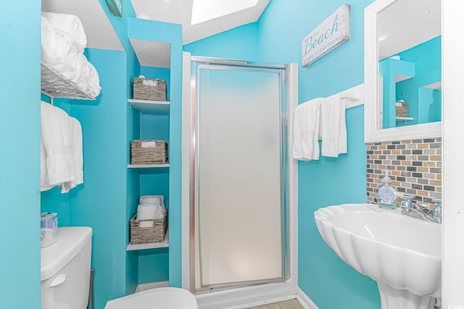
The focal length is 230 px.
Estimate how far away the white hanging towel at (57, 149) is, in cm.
95.0
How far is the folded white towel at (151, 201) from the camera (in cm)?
189.0
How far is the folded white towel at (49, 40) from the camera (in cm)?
80.4
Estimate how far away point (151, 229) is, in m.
1.693
